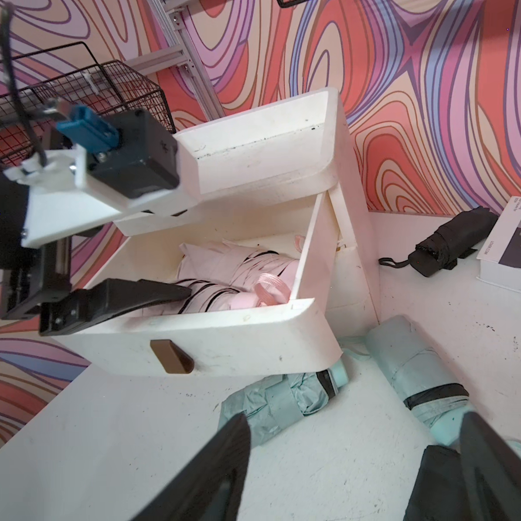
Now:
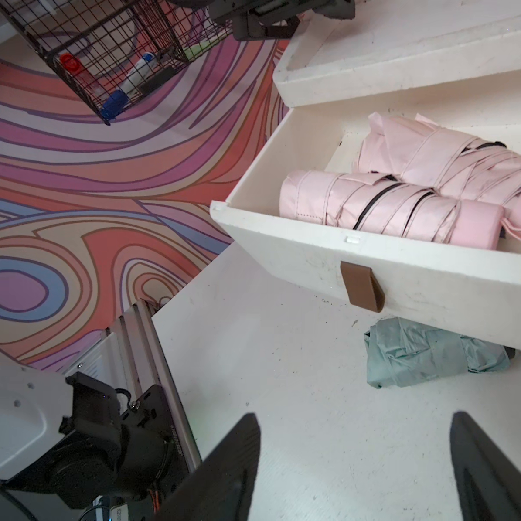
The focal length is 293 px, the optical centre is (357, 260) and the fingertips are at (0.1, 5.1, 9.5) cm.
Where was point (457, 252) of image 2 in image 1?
[211, 315]
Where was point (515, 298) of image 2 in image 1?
[248, 334]
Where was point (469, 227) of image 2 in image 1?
[238, 304]
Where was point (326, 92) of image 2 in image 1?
[153, 225]
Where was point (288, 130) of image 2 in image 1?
[125, 254]
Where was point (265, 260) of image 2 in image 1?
[100, 360]
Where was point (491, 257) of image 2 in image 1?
[229, 314]
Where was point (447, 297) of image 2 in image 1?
[223, 347]
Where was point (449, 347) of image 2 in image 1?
[283, 398]
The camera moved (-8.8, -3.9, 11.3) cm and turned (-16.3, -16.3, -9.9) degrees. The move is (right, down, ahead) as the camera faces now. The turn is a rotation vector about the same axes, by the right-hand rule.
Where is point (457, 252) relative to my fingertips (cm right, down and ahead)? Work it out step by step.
Match in image 1: (211, 315)
Lens distortion: small
Corrected for the turn = (211, 315) rotated by (16.3, 16.3, 9.9) degrees = (305, 213)
Parallax in x = 305 - 457 = -152 px
Pixels from centre = 305 - 357 = -52 px
Depth = (focal length · move right - pixels from centre · move ahead) / parallax = (293 · (-8.8) - (-52) · 11.3) / (-152) = (-2578.4 - (-587.6)) / (-152) = -1990.8 / (-152) = 13.1 cm
Right of the camera = (x - centre x) · depth / focal length = (457 - 357) · 13.1 / 293 = 4.5 cm
Down from the camera = (y - centre y) · depth / focal length = (252 - 260) · 13.1 / 293 = -0.4 cm
From the fingertips = (right, down, depth) - fingertips = (4.5, -0.4, 13.1) - (0.1, 5.1, 9.5) = (4.4, -5.5, 3.6) cm
Between the fingers? no
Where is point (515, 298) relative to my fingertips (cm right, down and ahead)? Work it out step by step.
Match in image 1: (248, 334)
Lens distortion: small
Corrected for the turn = (248, 334) rotated by (16.3, 16.3, 9.9) degrees = (334, 236)
Parallax in x = 334 - 515 = -181 px
Pixels from centre = 334 - 357 = -23 px
Depth = (focal length · move right - pixels from centre · move ahead) / parallax = (293 · (-8.8) - (-23) · 11.3) / (-181) = (-2578.4 - (-259.9)) / (-181) = -2318.5 / (-181) = 12.8 cm
Right of the camera ≈ 6.9 cm
Down from the camera ≈ 1.5 cm
From the fingertips = (right, down, depth) - fingertips = (6.9, 1.5, 12.8) - (0.1, 5.1, 9.5) = (6.8, -3.6, 3.3) cm
Between the fingers? no
